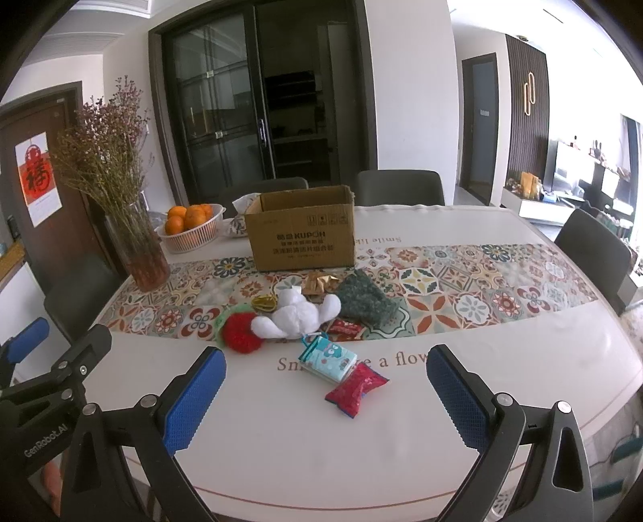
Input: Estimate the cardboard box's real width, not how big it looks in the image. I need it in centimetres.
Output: 23 centimeters
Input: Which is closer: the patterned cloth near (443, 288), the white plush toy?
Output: The white plush toy
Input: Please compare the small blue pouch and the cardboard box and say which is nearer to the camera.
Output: The small blue pouch
